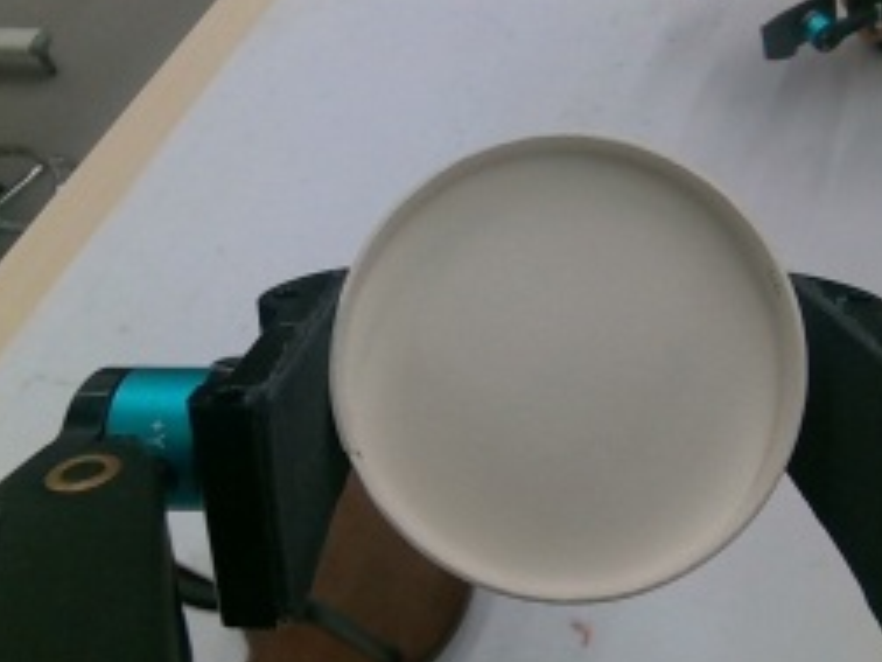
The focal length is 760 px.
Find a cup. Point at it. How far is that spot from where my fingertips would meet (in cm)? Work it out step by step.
Where the fingertips would meet: at (562, 368), depth ~ 11.4 cm
Cup: at (568, 366), depth ~ 8.9 cm
Ahead = object depth - fingertip depth = 8.9 - 11.4 = -2.5 cm
Right of the fingertips ~ -0.1 cm
Down from the fingertips ~ -0.2 cm
Straight-line distance = sqrt(ahead**2 + right**2 + down**2) = sqrt((-2.5)**2 + (-0.1)**2 + (-0.2)**2) = 2.5 cm
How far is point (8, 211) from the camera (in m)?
1.272
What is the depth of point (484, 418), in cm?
8.9
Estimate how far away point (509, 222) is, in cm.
9.2
